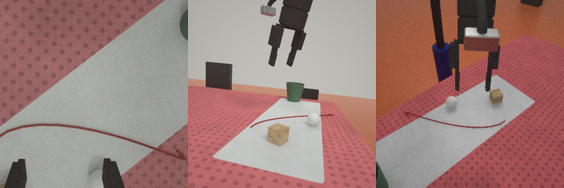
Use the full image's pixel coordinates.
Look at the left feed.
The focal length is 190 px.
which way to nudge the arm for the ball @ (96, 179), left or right Right
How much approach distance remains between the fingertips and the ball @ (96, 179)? Approx. 10.6 cm
